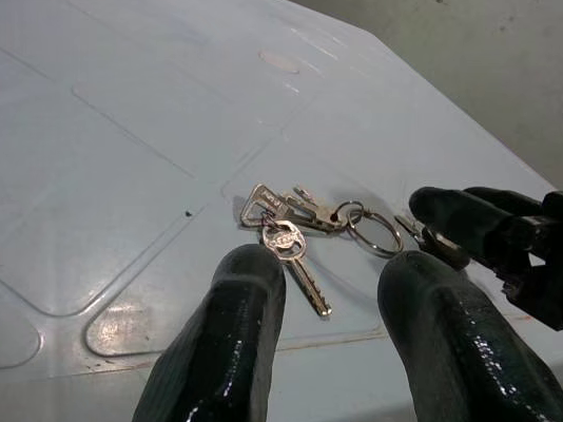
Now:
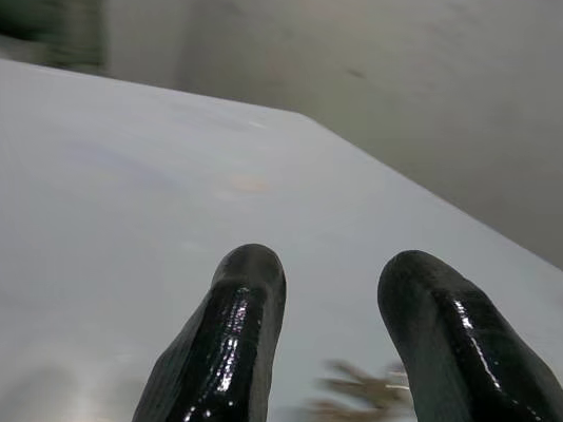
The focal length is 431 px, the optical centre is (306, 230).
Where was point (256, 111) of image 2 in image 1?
[322, 18]
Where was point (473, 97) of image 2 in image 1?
[558, 37]
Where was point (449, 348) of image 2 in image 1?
on the gripper
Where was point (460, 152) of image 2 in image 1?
[528, 97]
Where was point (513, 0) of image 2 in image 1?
out of view
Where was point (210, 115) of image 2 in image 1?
[273, 10]
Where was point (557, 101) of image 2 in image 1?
out of view
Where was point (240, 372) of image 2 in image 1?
on the gripper
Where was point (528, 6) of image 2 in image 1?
out of view
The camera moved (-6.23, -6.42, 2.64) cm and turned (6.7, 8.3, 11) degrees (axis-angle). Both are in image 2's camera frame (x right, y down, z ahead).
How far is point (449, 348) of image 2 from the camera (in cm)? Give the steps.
In image 1: it moves with the camera, so can't triangulate
Depth by eye: about 6.8 cm
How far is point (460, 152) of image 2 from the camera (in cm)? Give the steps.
In image 1: (528, 97)
Lens distortion: small
Corrected for the turn = (528, 97) rotated by (-6.7, -8.3, -11) degrees = (427, 126)
Disparity in x = 427 - 460 = -33 px
Pixels from centre = 427 - 306 = 121 px
Depth = (focal length * move right - pixels from centre * move ahead) / disparity = (431 * (-6.23) - 121 * 2.64) / (-33) = (-2685.13 - 319.44) / (-33) = -3004.57 / (-33) = 91.0 cm
